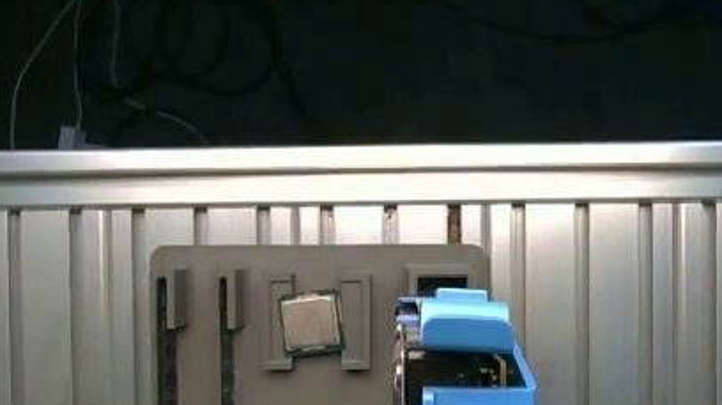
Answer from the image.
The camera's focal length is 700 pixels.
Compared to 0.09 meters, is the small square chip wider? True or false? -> false
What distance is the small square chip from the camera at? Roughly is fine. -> 0.42 meters
